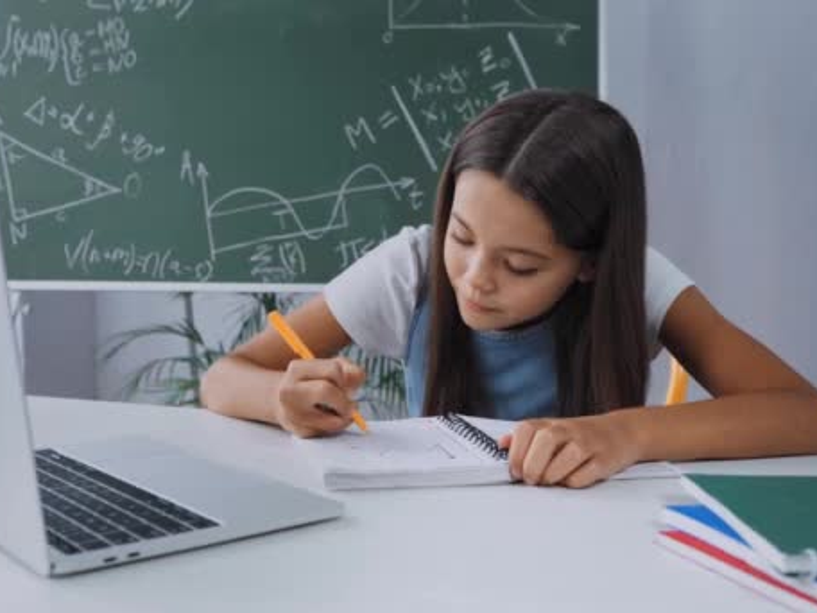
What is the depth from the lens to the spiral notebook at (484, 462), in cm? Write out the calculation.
Edges: (323, 483), (673, 469)
Real size across the view ~ 33.2 cm
Apparent size = sqrt((673 - 323)**2 + (483 - 469)**2) = 350 px
Focal length ~ 980 px
Depth = focal length * real size / apparent size = 980 * 33.2 / 350 = 93.0 cm
